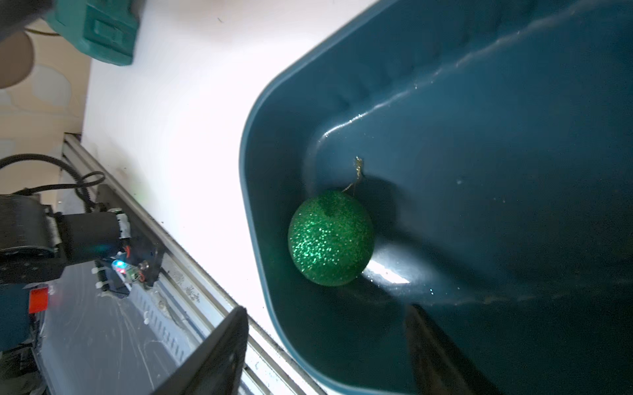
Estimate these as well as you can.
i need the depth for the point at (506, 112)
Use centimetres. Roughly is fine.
I'd estimate 13 cm.

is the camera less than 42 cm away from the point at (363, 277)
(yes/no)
Yes.

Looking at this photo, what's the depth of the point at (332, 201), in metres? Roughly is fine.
I'd say 0.15 m.

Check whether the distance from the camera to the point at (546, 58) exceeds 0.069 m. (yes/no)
Yes.

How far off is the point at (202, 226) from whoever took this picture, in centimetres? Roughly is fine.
Roughly 27 cm from the viewpoint.

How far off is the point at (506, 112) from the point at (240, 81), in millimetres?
230 mm

